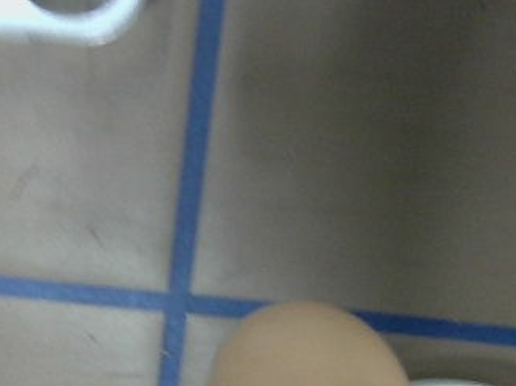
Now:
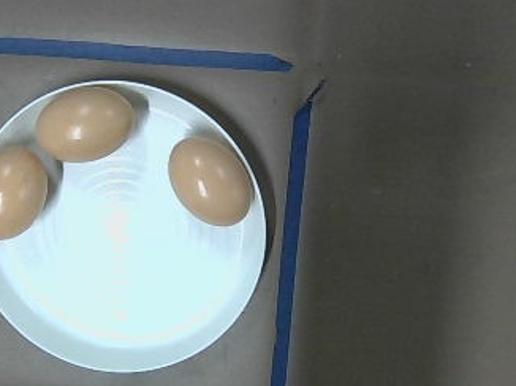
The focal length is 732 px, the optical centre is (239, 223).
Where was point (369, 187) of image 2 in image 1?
out of view
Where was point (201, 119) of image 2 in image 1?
out of view
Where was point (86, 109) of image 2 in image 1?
out of view
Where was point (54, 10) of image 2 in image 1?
[380, 276]
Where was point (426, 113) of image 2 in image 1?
out of view
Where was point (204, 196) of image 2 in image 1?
out of view
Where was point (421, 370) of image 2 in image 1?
out of view
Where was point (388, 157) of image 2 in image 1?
out of view
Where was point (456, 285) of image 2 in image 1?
out of view
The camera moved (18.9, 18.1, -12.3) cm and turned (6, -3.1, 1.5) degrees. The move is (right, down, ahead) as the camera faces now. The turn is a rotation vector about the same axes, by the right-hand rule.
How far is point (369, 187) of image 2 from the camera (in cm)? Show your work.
Same point in image 1: out of view, so can't triangulate
Estimated depth ≈ 44.8 cm
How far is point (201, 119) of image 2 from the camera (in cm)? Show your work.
Same point in image 1: out of view, so can't triangulate
Estimated depth ≈ 43.3 cm
